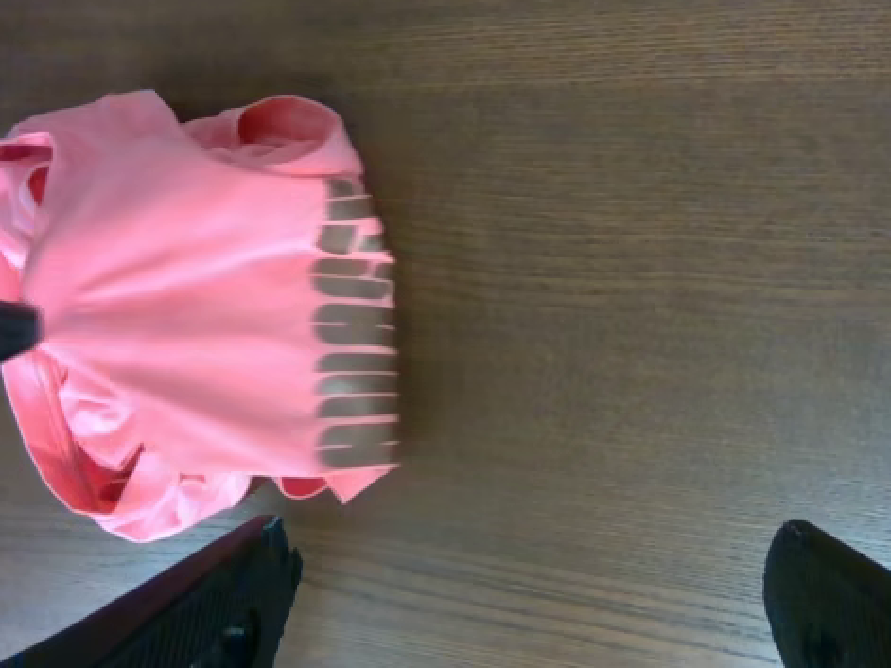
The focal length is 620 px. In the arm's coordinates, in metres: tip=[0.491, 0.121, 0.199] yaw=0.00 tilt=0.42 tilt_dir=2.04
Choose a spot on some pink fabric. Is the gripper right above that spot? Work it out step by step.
Pink fabric: pixel (157, 216)
Where the gripper would land: (615, 374)
Gap right in the picture ≈ -0.179 m
Gap up in the picture ≈ 0.069 m
Picture right, in the arm's axes = (cos(yaw), sin(yaw)) = (cos(0.00), sin(0.00)) = (1.000, 0.000)
Picture up, in the arm's axes = (-sin(yaw), cos(yaw)) = (0.000, 1.000)
Move = gap right · picture right + gap up · picture up = -0.179 · (1.000, 0.000) + 0.069 · (0.000, 1.000) = (-0.179, 0.069) m
Goal = tip + move = (0.491, 0.121) + (-0.179, 0.069) = (0.312, 0.190) m
Distance to move = √((-0.179)² + 0.069²) = 0.192 m
Lined up (within 0.02 m)? 0.192 ≥ 0.02, so no
